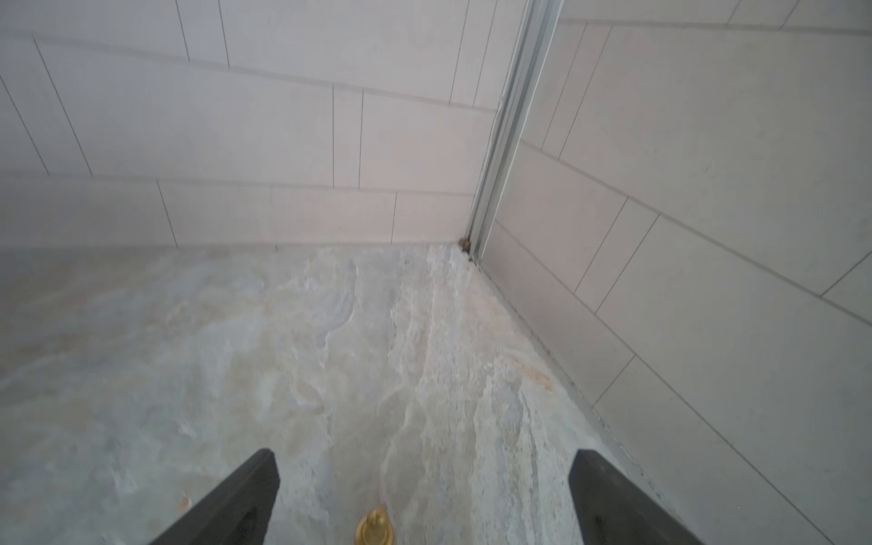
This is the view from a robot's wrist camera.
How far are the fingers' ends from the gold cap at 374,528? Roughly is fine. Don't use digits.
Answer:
thirteen centimetres
